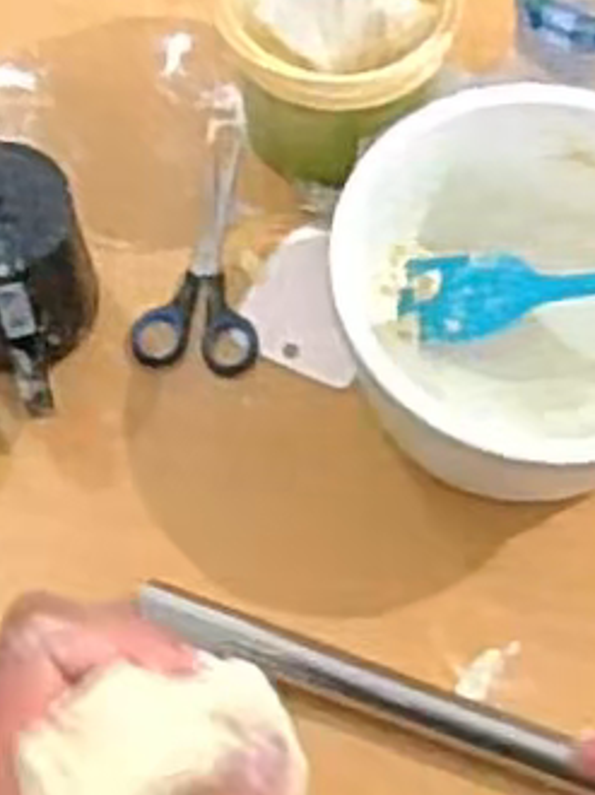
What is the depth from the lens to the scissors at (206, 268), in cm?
91.7
